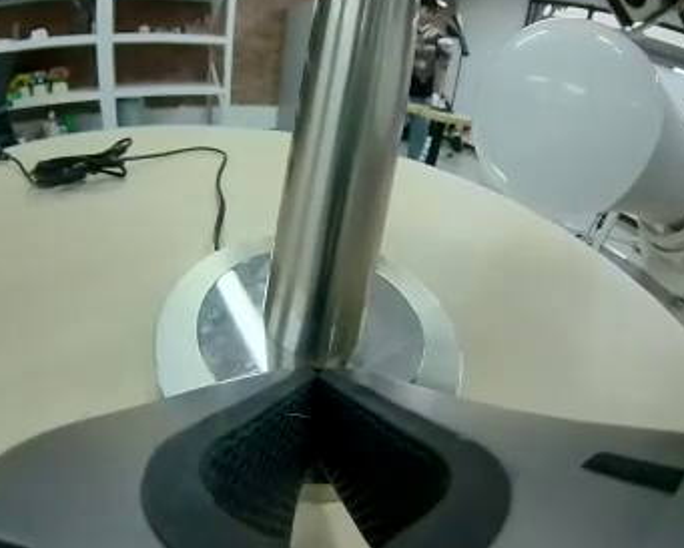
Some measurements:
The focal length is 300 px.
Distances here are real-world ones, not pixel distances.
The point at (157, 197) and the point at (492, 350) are 30 cm apart.
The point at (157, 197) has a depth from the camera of 25 cm.
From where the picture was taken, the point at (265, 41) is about 254 cm away.
